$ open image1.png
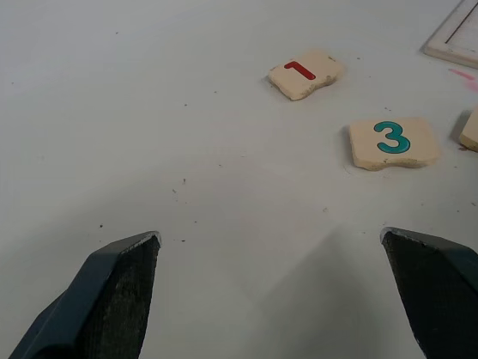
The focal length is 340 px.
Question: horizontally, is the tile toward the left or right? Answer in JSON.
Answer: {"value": "right"}

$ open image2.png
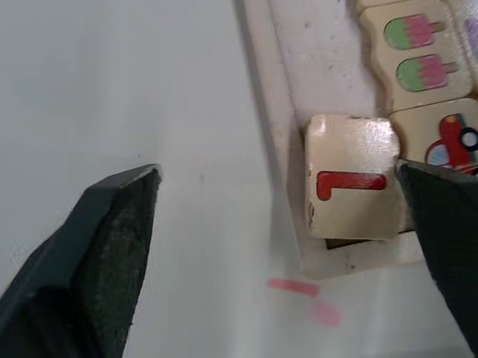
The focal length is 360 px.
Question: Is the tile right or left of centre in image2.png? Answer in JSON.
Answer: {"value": "right"}

